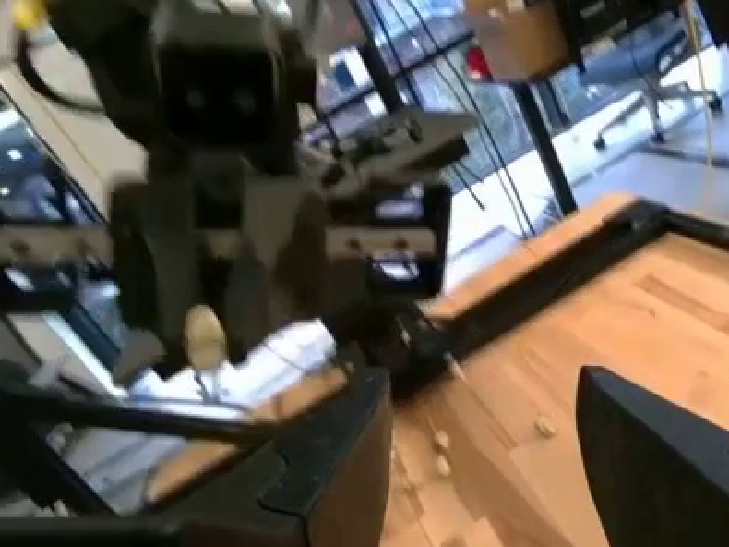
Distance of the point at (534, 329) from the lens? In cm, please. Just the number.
65.9
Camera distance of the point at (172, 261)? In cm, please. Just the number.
19.7
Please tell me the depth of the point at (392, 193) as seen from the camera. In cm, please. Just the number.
26.9
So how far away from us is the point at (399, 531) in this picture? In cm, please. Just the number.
50.7
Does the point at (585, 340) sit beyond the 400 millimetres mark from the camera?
Yes
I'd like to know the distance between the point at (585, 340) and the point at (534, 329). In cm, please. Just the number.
7.5
